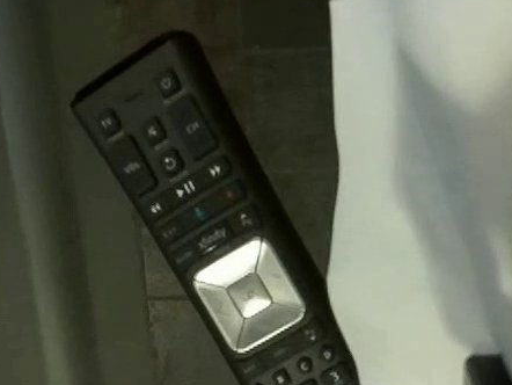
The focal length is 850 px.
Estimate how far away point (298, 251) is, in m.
0.306
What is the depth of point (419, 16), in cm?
15.9
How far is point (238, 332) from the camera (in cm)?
30.9
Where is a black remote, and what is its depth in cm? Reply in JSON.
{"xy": [154, 114], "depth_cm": 30.2}
